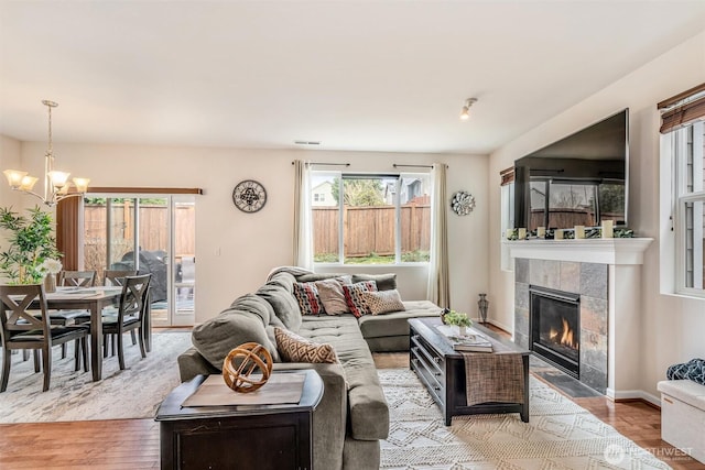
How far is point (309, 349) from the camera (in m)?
2.008
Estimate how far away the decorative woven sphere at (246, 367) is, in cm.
144.3
